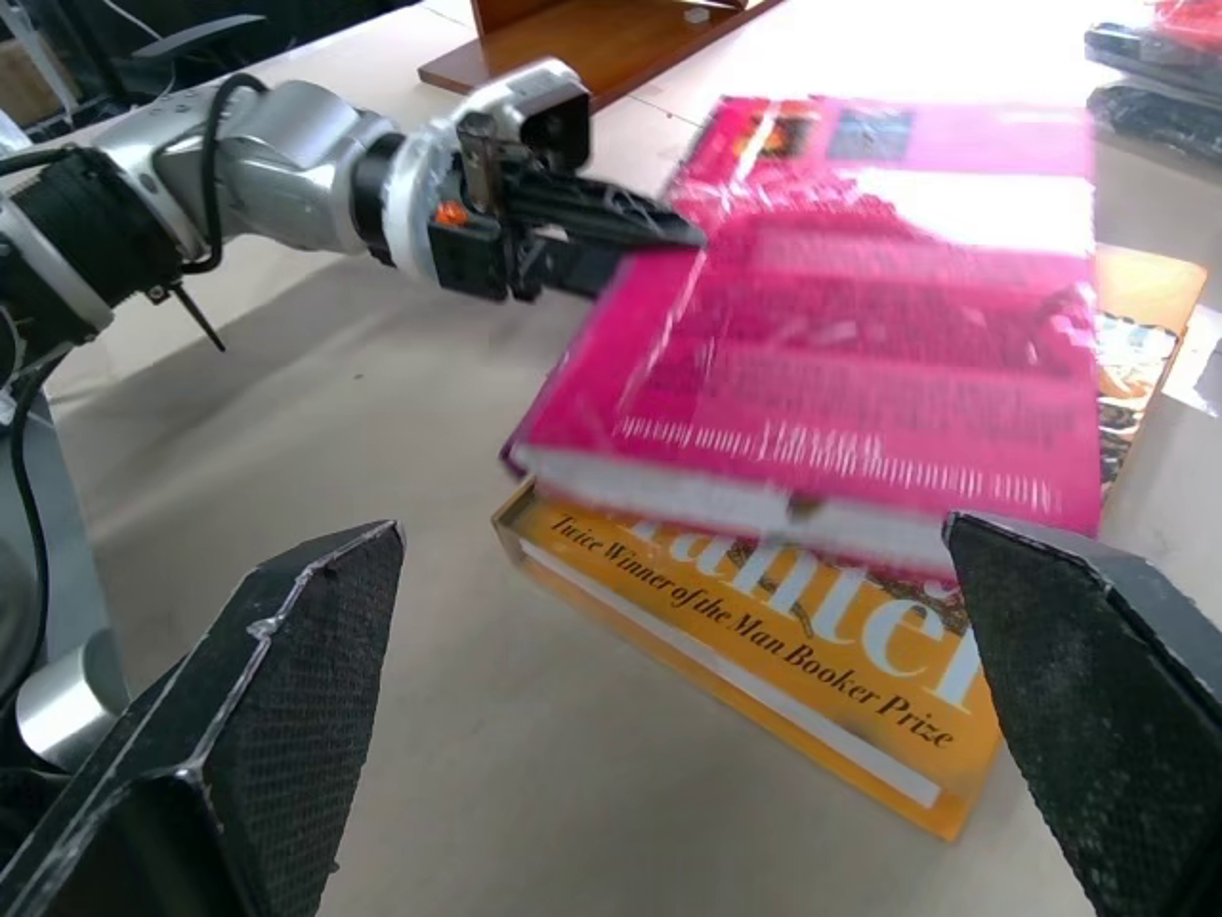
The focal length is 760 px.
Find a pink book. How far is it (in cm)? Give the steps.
Location: (863, 367)
Endpoints: (586, 327), (1093, 346)
Size in the image = √((1093 − 586)² + (346 − 327)²) = 507 px
Actual size ≈ 14.9 cm
Depth = focal length × actual size ÷ size in the image = 760 × 14.9 ÷ 507 = 22.3 cm
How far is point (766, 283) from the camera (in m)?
0.250
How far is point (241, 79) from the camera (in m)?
0.304
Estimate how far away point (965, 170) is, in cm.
26.8
